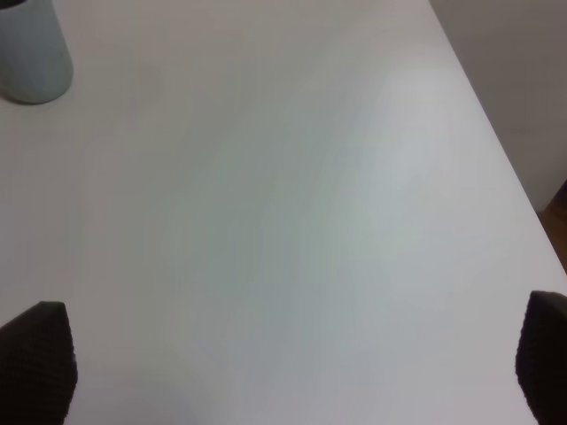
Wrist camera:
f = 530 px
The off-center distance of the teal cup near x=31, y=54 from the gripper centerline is 18.6 centimeters to the left.
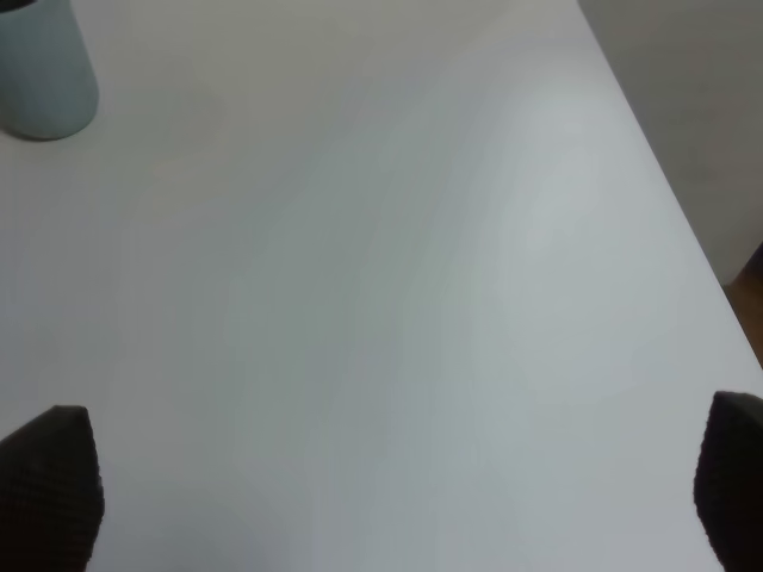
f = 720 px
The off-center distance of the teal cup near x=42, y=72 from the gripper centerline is 18.6 centimeters to the left.
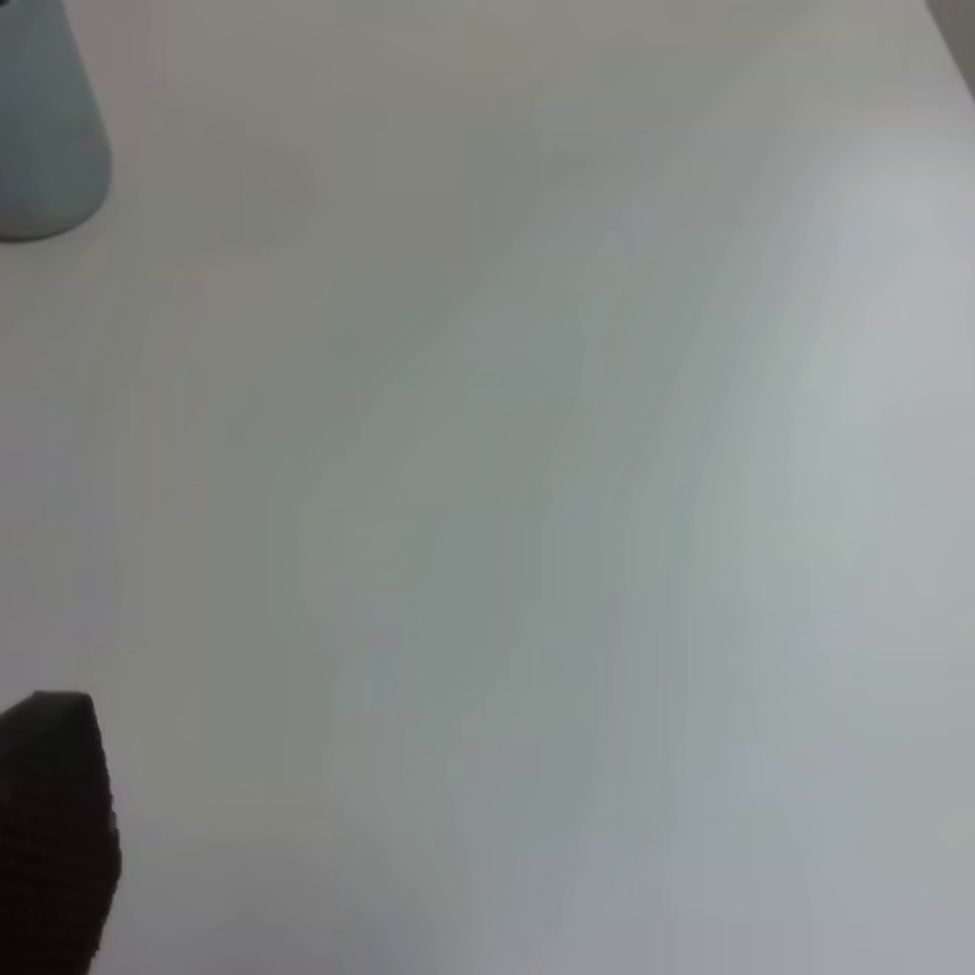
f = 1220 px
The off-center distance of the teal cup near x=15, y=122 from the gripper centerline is 18.6 centimeters to the left.
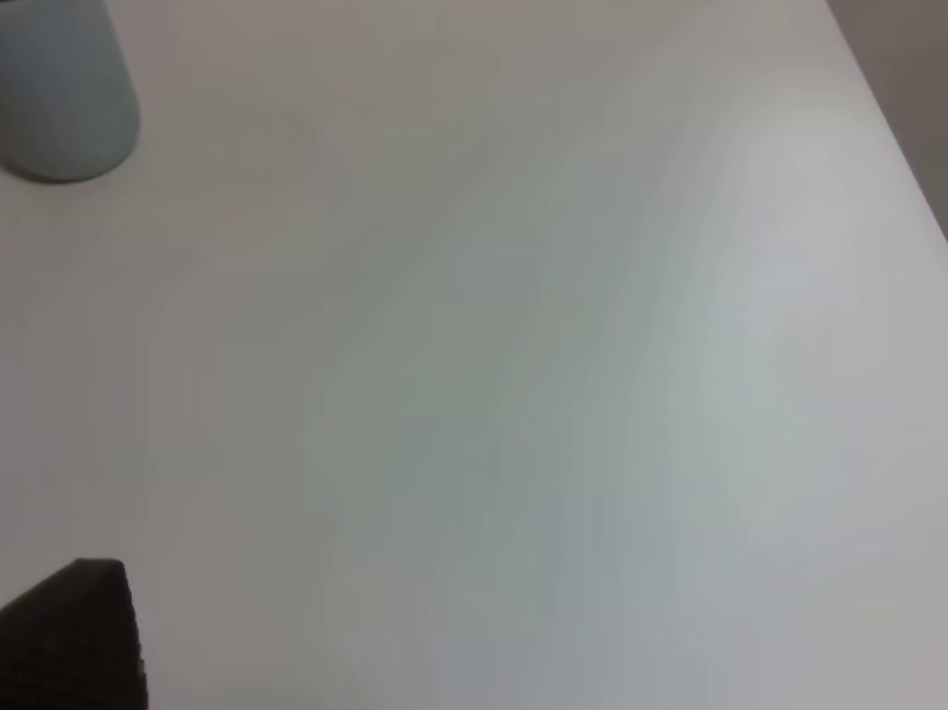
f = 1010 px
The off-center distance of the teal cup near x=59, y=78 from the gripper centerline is 18.5 centimeters to the left.
